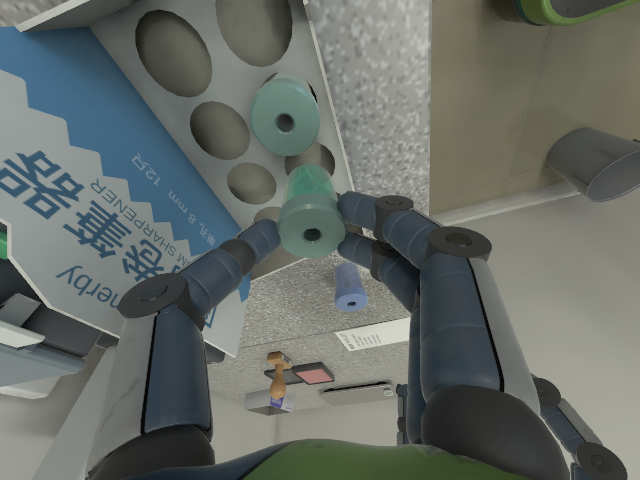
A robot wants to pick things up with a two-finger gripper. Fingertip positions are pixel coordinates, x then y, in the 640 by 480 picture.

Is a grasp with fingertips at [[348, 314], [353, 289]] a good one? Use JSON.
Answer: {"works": false, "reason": "finger_hits_object"}

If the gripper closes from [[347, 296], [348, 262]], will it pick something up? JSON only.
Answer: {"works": true}

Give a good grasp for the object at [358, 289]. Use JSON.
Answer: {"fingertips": [[324, 284], [372, 277]]}

